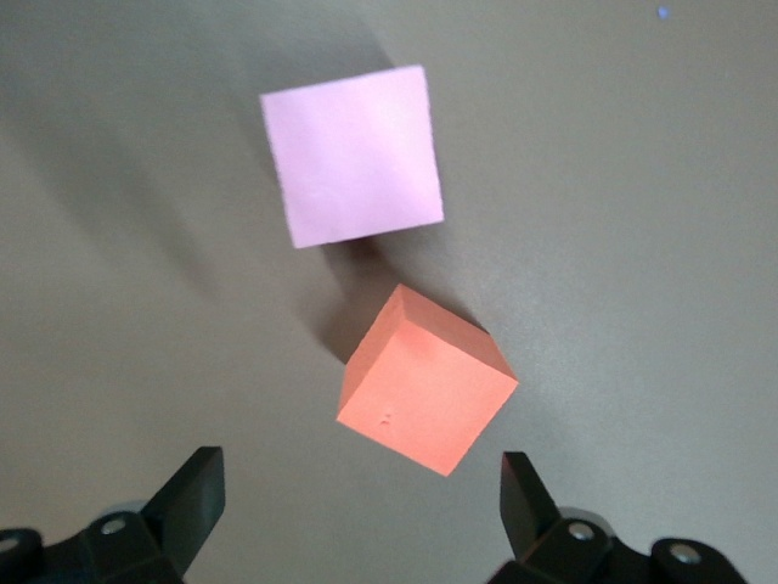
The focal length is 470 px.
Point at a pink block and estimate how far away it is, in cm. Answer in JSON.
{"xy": [349, 139], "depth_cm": 17.9}
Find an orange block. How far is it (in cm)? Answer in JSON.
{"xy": [428, 380], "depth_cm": 20.1}
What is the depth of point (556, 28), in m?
0.223
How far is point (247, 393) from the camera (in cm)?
27.3
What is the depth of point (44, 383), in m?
0.267
